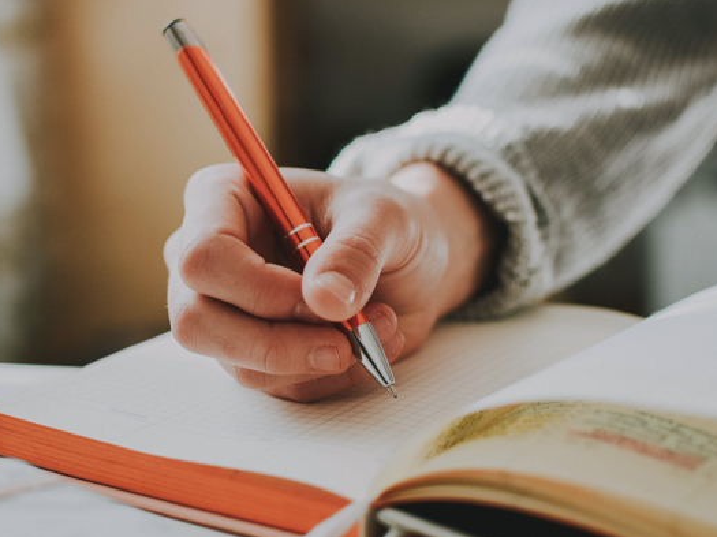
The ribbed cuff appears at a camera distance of 47.7cm.
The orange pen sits 41.4cm from the camera.
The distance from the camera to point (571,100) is 52.7cm.
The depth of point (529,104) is 52.4cm.
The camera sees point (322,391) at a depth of 39.6cm.
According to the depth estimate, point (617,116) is 52.9cm from the camera.
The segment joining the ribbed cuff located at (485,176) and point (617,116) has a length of 8.3cm.
